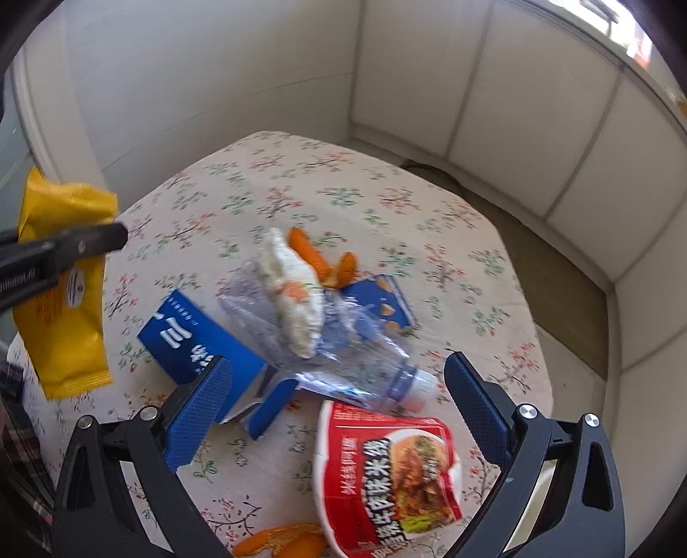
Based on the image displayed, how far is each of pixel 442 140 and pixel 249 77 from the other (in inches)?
24.14

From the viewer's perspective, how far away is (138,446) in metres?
0.045

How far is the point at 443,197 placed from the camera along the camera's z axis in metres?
0.339

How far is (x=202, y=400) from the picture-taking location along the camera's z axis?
78 mm

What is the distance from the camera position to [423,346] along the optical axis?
224 millimetres

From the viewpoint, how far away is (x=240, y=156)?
37.2cm

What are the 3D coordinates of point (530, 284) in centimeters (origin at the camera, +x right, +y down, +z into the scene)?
(55.2, 0.1, 61.4)

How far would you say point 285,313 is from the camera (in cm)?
17.1

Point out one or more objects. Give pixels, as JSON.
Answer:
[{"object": "crushed clear plastic bottle", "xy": [344, 347]}]

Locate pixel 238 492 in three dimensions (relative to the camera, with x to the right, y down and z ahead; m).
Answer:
(-0.076, 0.157, 0.142)

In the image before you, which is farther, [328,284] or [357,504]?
[328,284]

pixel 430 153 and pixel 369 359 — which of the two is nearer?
pixel 369 359

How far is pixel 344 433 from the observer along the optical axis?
0.149 meters

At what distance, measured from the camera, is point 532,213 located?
69.3 centimetres

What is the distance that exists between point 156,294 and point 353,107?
36.49 inches

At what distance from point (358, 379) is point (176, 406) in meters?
0.146

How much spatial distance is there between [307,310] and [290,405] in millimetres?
81

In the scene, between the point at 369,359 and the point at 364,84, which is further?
the point at 364,84
